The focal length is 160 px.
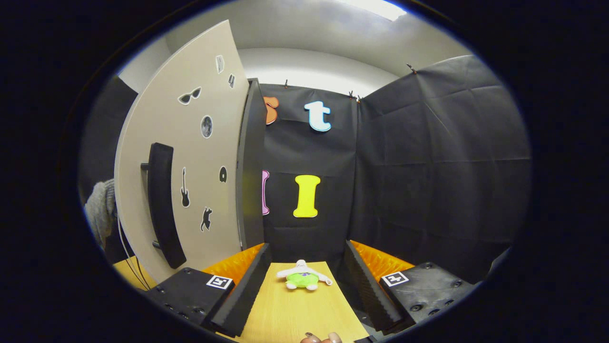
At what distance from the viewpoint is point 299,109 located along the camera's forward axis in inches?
34.80

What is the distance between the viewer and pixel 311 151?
87.9 cm

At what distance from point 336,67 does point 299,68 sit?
35.5cm

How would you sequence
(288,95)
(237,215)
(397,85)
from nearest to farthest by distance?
(237,215)
(397,85)
(288,95)

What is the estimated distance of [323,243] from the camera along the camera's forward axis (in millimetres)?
874

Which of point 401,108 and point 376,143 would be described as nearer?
point 401,108

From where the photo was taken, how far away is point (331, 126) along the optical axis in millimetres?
920

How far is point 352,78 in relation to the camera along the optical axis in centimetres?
104.4

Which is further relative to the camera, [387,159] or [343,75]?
[343,75]

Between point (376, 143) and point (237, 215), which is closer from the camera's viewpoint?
point (237, 215)

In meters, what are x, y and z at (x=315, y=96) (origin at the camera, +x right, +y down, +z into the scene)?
(0.069, -0.612, 0.930)

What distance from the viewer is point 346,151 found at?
92.6 centimetres

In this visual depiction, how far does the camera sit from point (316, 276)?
0.47 meters

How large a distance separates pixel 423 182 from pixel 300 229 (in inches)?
27.93

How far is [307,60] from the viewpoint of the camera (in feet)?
3.22

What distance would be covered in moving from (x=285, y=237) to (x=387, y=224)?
1.897ft

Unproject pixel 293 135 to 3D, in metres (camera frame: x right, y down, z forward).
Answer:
(-0.072, -0.265, 0.861)

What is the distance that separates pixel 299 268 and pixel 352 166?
714mm

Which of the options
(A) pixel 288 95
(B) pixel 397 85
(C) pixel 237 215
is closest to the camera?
(C) pixel 237 215

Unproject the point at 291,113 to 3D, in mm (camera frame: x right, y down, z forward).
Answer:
(-85, -429, 869)

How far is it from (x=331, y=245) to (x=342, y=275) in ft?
1.07

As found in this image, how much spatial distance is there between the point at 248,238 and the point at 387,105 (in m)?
0.99

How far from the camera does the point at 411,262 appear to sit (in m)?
0.47
